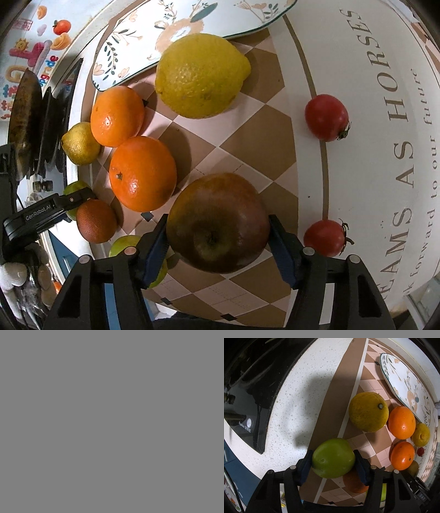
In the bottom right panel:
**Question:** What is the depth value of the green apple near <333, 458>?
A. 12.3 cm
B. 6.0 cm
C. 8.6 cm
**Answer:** C

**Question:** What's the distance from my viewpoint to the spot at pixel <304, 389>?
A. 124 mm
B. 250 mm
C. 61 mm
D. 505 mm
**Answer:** A

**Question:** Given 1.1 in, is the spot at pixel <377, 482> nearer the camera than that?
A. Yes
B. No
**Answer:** B

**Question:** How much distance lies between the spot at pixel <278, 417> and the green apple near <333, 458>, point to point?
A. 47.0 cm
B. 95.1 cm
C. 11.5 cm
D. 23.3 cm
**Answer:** C

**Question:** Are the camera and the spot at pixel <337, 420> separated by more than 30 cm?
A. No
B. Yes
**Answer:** A

